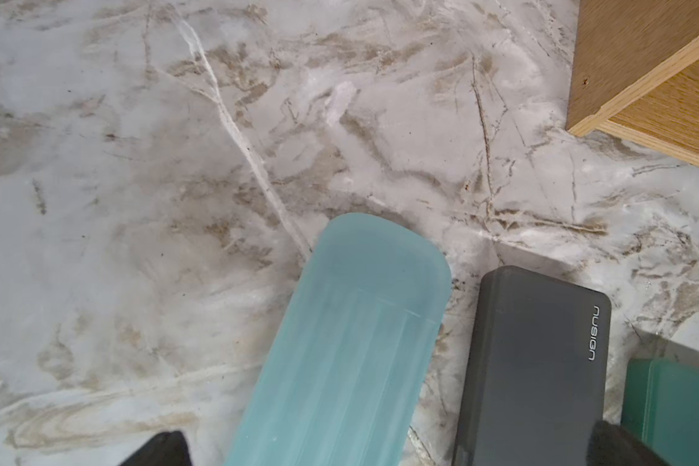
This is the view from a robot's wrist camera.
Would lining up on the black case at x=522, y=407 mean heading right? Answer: Yep
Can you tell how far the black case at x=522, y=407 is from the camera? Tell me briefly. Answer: 8.2 in.
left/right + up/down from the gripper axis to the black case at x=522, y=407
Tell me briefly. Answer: Move 2.6 in to the right and 3.4 in down.
